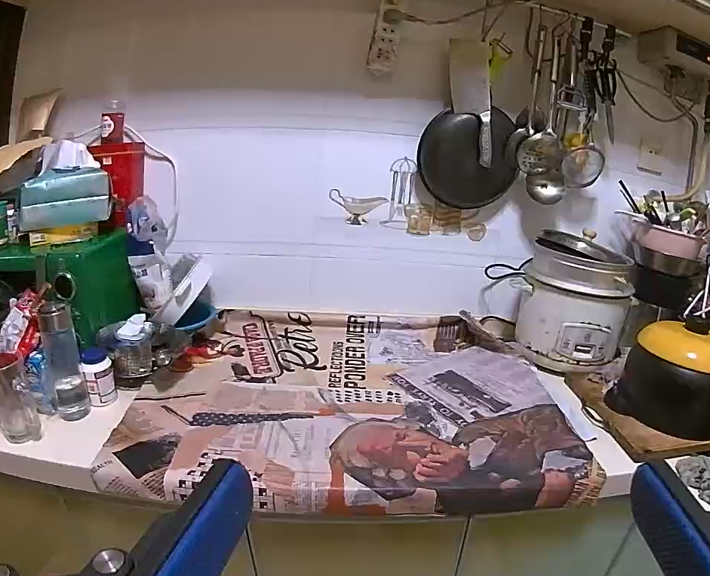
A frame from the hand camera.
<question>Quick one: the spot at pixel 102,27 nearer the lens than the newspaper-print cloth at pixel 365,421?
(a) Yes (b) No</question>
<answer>b</answer>
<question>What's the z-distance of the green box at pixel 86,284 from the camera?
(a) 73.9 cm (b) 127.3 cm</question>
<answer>a</answer>
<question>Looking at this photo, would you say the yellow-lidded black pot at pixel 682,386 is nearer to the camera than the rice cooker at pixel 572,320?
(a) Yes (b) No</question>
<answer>a</answer>
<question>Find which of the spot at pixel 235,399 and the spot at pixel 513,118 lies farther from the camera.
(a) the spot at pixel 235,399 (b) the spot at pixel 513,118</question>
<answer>b</answer>
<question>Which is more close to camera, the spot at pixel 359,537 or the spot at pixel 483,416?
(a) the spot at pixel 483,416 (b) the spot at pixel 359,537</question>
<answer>b</answer>
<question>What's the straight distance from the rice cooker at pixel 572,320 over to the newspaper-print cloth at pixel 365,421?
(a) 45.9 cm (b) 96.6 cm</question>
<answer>a</answer>
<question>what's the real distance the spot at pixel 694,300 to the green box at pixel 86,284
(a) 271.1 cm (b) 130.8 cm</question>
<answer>b</answer>
